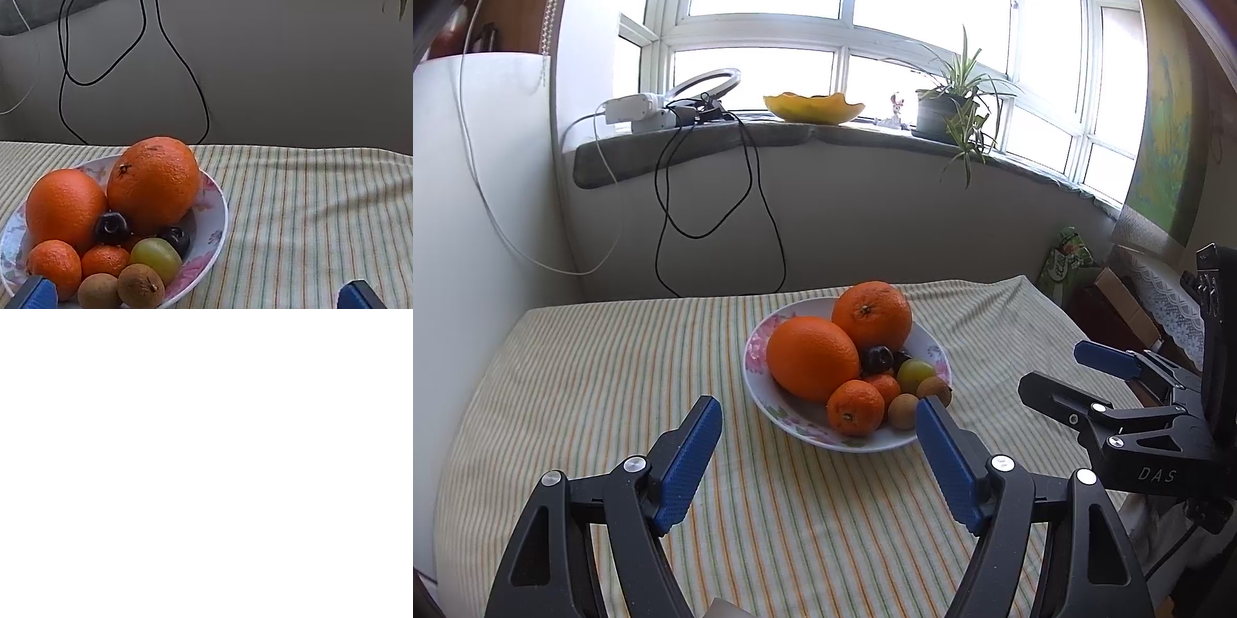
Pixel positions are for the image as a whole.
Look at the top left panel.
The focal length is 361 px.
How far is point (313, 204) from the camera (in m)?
0.29
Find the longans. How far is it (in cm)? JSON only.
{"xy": [140, 287], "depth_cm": 18.7}
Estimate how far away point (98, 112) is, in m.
0.63
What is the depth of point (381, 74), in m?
0.47
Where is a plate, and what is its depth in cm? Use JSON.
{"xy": [218, 222], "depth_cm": 24.9}
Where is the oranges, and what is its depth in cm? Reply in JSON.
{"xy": [154, 181], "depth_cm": 23.5}
